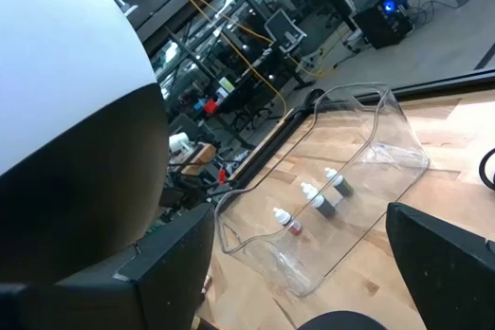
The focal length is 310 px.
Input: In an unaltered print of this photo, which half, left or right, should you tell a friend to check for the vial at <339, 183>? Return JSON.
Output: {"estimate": "right"}
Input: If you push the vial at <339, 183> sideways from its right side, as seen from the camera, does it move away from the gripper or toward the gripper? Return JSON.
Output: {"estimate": "toward the gripper"}
